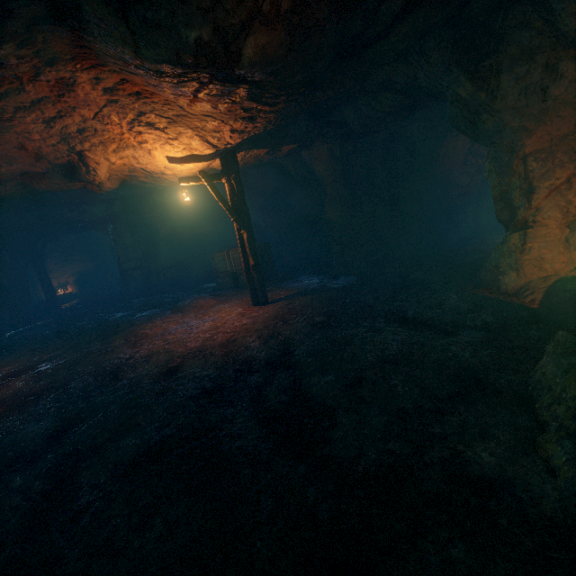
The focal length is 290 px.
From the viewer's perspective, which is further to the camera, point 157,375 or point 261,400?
point 157,375

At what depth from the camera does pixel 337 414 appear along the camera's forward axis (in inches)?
142

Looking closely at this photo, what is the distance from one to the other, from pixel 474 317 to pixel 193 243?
48.8 ft

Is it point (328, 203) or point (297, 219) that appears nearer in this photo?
point (328, 203)

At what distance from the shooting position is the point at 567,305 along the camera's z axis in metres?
4.90

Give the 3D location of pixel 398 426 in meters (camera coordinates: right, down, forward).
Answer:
(1.24, 1.56, 3.25)

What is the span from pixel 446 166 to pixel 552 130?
7932 millimetres

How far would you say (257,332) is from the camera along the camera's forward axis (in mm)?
7031

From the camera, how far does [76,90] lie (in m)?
5.23

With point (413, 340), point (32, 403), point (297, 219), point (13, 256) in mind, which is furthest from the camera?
point (13, 256)

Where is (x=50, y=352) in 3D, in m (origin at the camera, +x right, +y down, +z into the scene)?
(-7.10, 1.93, 8.62)

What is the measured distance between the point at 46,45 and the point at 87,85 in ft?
4.47

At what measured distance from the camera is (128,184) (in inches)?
462

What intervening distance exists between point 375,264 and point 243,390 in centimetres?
750

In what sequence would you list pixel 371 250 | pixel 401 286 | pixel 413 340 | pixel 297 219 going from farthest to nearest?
pixel 297 219, pixel 371 250, pixel 401 286, pixel 413 340

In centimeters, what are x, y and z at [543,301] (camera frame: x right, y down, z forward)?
(463, 24, 522)

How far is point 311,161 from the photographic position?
35.5ft

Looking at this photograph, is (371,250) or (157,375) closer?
(157,375)

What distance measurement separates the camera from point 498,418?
3.10m

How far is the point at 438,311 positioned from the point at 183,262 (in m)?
13.6

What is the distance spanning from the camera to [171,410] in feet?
14.1

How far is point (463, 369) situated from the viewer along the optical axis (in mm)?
3965

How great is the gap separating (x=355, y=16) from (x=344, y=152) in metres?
5.92
